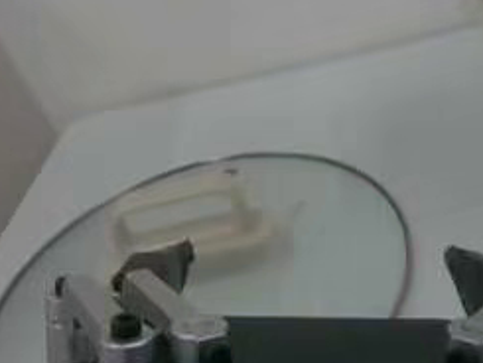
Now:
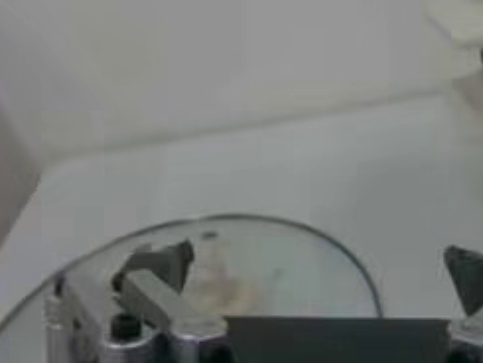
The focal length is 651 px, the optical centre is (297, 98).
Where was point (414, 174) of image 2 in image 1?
[438, 105]
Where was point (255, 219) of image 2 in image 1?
[275, 157]
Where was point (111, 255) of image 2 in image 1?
[132, 199]
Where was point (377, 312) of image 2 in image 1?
[404, 235]
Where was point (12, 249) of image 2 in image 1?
[34, 200]
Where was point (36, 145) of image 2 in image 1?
[55, 103]
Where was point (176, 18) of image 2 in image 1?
out of view
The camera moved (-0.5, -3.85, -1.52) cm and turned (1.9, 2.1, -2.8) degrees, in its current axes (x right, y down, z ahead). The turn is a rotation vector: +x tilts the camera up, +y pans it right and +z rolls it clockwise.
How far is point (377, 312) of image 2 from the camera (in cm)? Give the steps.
Match in image 1: (404, 235)
Lens distortion: small
With the camera's turn undone = (404, 235) rotated by (-1.9, -2.1, 2.8) degrees = (373, 261)
Disparity in y = 261 − 312 = -51 px
Pixels from centre = 261 − 98 = 163 px
Depth = (focal length × move down − pixels from centre × move ahead) / disparity = (651 × (-3.85) − 163 × (-1.52)) / (-51) = (-2506.35 − (-247.76)) / (-51) = -2258.59 / (-51) = 44.3 cm
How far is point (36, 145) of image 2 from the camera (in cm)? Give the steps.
Match in image 1: (55, 103)
Lens distortion: small
With the camera's turn undone = (55, 103) rotated by (-1.9, -2.1, 2.8) degrees = (27, 112)
Disparity in y = 112 − 145 = -33 px
Pixels from centre = 112 − 98 = 14 px
Depth = (focal length × move down − pixels from centre × move ahead) / disparity = (651 × (-3.85) − 14 × (-1.52)) / (-33) = (-2506.35 − (-21.28)) / (-33) = -2485.07 / (-33) = 75.3 cm
